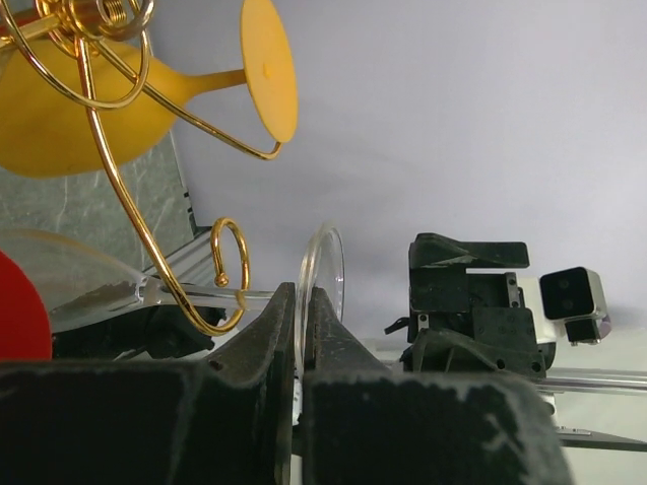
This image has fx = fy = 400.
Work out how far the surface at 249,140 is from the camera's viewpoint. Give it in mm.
Around 713 millimetres.
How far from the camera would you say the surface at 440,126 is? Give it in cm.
65.4 centimetres, roughly.
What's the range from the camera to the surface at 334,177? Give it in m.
Roughly 0.713 metres from the viewpoint.
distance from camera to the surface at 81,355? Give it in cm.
Maybe 47.2 centimetres.
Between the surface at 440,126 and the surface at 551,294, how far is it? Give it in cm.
39.0 centimetres or so.
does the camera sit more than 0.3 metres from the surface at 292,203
Yes
